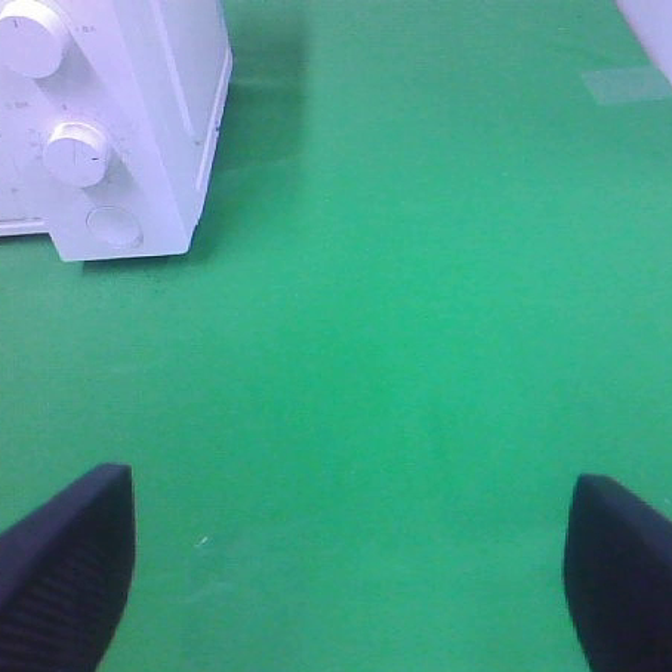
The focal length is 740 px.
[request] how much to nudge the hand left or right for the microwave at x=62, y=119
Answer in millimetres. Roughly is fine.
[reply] left by 170mm
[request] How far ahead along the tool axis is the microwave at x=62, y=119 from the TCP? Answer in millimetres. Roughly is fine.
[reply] approx. 368mm
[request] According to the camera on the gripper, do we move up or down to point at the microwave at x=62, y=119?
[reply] up
